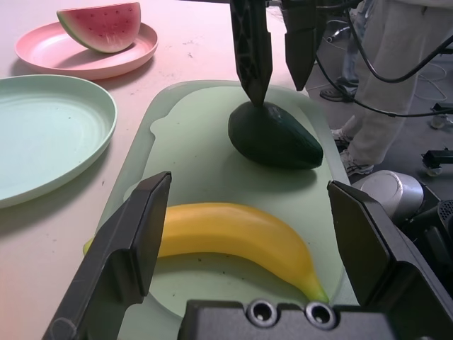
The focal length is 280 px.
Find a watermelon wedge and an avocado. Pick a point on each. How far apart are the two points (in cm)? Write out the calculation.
Watermelon wedge: pixel (104, 28), depth ≈ 41.5 cm
Avocado: pixel (267, 136), depth ≈ 26.3 cm
Difference in the image plane ≈ 28.5 cm
Depth difference = 41.5 - 26.3 = 15.2 cm
Total distance = √(difference in the image plane² + depth difference²) = √(28.5² + 15.2²) = 32.3 cm
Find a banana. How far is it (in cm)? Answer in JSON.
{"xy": [244, 231], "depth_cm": 20.0}
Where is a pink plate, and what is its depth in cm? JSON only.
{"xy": [49, 51], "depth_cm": 44.6}
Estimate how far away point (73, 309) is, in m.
0.06
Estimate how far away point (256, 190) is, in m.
0.27
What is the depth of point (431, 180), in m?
1.42
